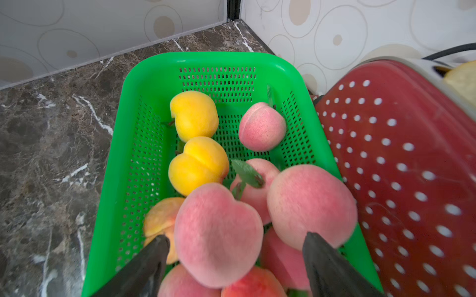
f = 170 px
Q1. Is it wrong to say the pink peach located at (219, 231) isn't to the left of the red white-dotted toaster located at (399, 166)?
A1. yes

Q2. Which side of the pink peach located at (219, 231) would I tap, right or left as seen in the image, to move it farther from the red white-dotted toaster located at (399, 166)?
A2. right

Q3. Suppose the gripper picks items starting from the bottom of the frame and working up. Which of the red white-dotted toaster located at (399, 166) or the pink peach located at (219, 231) does it pick first?
A3. the pink peach

